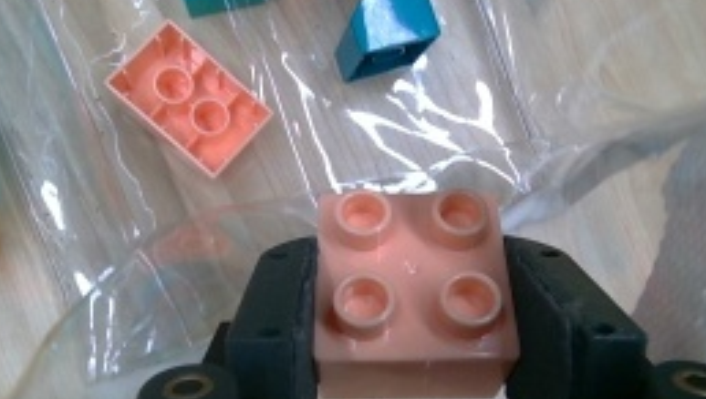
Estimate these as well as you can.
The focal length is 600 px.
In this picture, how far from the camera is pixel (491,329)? 8.9 cm
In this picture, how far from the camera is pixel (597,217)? 26.0 cm
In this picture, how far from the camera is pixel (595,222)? 26.0 cm
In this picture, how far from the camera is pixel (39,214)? 21.1 cm
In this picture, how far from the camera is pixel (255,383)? 7.0 cm
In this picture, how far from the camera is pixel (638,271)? 26.1 cm
